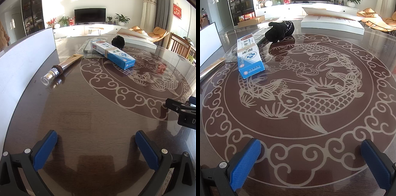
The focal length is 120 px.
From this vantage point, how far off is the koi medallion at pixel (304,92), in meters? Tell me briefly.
Roughly 0.158m from the viewpoint.
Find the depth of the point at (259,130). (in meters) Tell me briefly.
0.128m.
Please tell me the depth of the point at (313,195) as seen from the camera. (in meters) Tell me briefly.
0.080m.
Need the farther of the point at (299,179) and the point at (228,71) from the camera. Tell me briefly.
Looks like the point at (228,71).
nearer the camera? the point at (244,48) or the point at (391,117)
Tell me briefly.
The point at (391,117), by the look of it.
